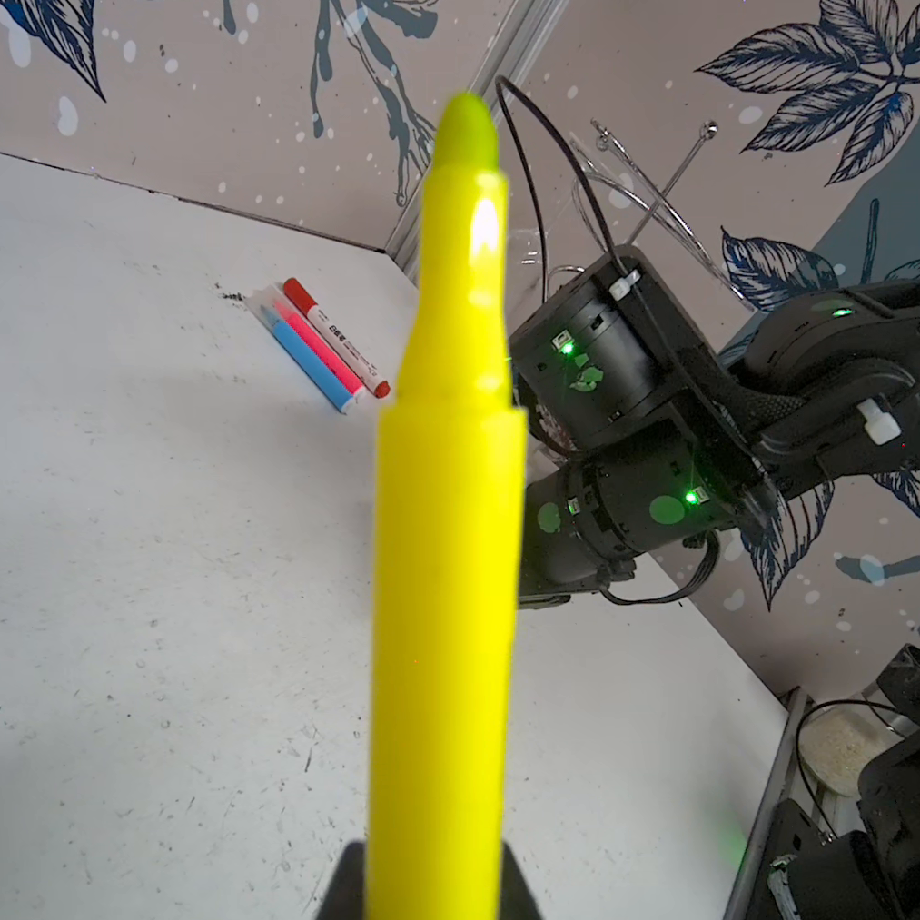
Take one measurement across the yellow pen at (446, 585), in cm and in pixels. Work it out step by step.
Physical span ≈ 1.4 cm
Edge pixels: (375, 583), (515, 587)
Apparent span = √((515 − 375)² + (587 − 583)²) = 140 px
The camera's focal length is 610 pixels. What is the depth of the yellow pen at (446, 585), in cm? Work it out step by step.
Depth = focal length × physical span / apparent span = 610 × 1.4 / 140 = 6.1 cm
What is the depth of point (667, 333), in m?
0.257
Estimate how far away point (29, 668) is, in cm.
24.9
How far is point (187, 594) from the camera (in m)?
0.314
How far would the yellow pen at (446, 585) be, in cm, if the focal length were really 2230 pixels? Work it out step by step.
Depth = focal length × physical span / apparent span = 2230 × 1.4 / 140 = 22.3 cm
